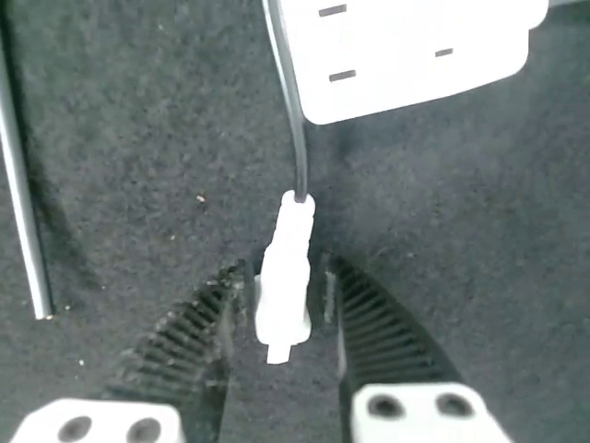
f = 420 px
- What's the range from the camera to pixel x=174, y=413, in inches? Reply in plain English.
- Along the camera's viewing axis, pixel x=174, y=413 is 2.9 in out.
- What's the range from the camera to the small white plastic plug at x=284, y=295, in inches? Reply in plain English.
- Along the camera's viewing axis, the small white plastic plug at x=284, y=295 is 4.6 in out.
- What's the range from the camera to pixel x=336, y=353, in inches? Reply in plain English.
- Along the camera's viewing axis, pixel x=336, y=353 is 5.5 in out.
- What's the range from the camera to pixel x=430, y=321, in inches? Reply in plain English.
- Along the camera's viewing axis, pixel x=430, y=321 is 5.4 in out.
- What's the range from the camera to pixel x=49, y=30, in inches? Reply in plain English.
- Along the camera's viewing axis, pixel x=49, y=30 is 4.0 in out.
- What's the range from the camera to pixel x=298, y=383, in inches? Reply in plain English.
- Along the camera's viewing axis, pixel x=298, y=383 is 5.7 in out.
